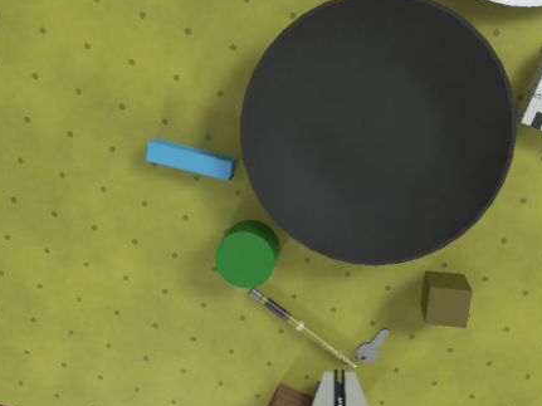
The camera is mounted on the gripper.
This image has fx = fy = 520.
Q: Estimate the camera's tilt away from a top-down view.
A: 18°
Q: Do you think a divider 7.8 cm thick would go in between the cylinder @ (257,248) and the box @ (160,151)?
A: no
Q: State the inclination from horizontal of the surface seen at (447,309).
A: 0°
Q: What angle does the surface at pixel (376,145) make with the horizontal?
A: 0°
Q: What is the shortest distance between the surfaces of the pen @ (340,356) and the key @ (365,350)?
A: 0.5 cm
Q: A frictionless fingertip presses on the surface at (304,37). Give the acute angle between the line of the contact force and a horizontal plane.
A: 41°
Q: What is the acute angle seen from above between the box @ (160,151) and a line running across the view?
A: 12°
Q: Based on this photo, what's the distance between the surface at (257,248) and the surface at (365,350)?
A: 13.4 cm
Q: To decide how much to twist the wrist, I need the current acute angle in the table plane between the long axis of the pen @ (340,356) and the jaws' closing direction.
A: 40°
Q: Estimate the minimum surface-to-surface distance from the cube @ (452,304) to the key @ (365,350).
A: 3.4 cm
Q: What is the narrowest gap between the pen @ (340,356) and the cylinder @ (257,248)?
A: 1.1 cm
